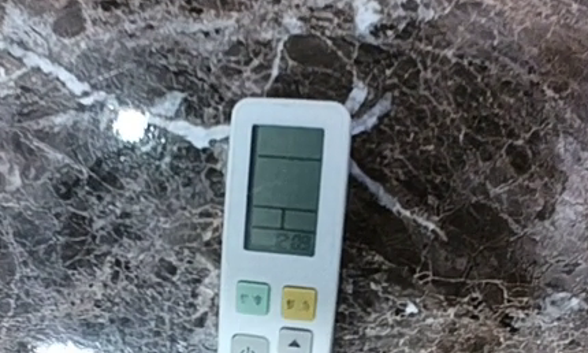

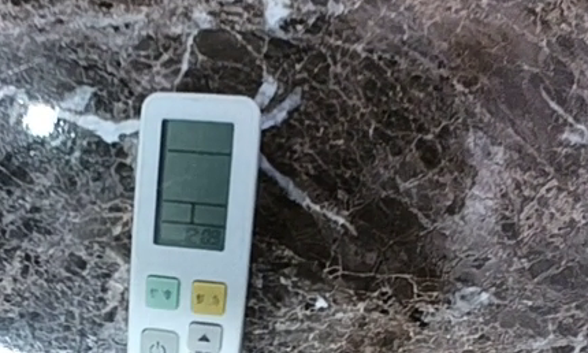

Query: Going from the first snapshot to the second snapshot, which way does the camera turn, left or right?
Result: Right
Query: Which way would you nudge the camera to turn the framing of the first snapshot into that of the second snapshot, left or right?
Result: Right
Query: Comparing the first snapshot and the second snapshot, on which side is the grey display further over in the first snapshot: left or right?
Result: Right
